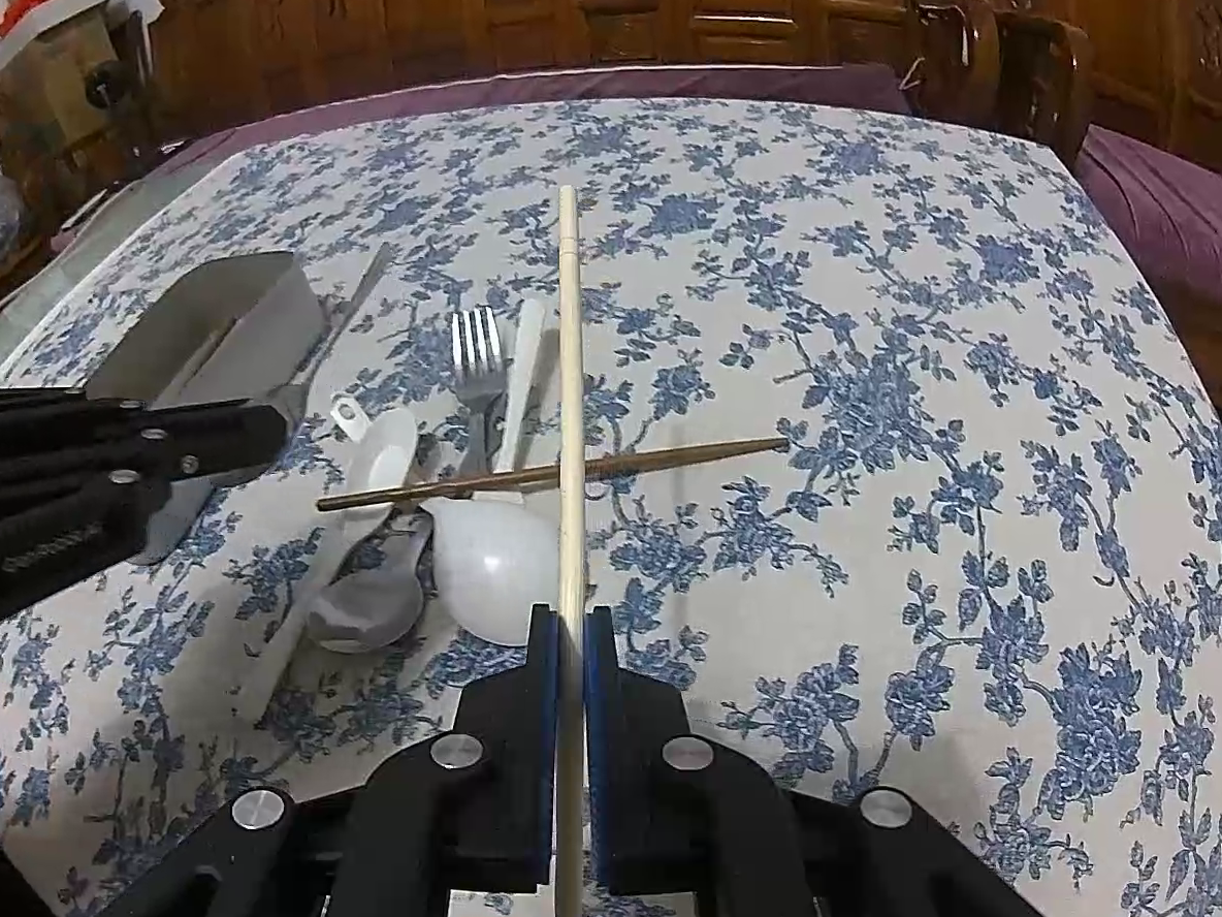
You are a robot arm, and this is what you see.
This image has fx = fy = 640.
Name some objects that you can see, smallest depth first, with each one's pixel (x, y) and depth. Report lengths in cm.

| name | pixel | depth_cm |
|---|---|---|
| metal spoon | [368, 610] | 23.0 |
| brown wooden chopstick | [662, 460] | 27.0 |
| metal fork | [480, 370] | 33.0 |
| purple seat cushion | [874, 87] | 85.6 |

